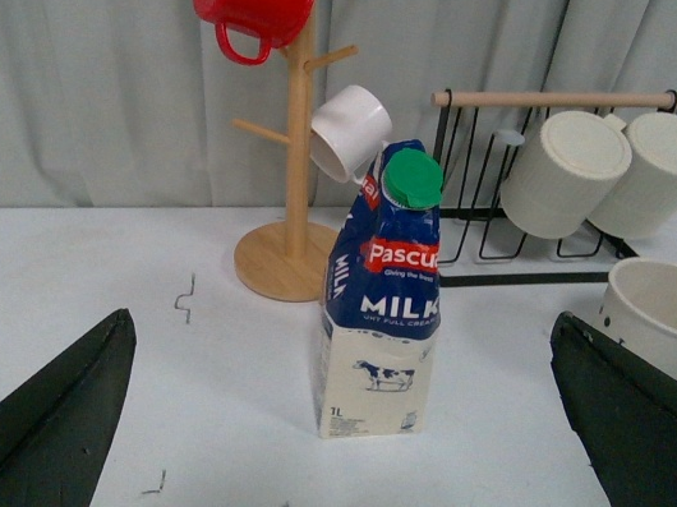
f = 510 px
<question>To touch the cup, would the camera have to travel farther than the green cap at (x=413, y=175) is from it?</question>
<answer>yes</answer>
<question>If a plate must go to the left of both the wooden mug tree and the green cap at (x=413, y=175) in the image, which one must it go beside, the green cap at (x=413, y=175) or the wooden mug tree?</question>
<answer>the wooden mug tree</answer>
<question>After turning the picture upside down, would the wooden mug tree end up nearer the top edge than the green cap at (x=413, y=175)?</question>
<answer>yes</answer>
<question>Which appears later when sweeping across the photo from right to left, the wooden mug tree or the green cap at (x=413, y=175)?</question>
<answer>the wooden mug tree</answer>
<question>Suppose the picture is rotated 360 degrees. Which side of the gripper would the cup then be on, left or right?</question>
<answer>right</answer>
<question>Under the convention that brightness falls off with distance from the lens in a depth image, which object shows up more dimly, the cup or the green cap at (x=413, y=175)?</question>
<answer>the cup</answer>
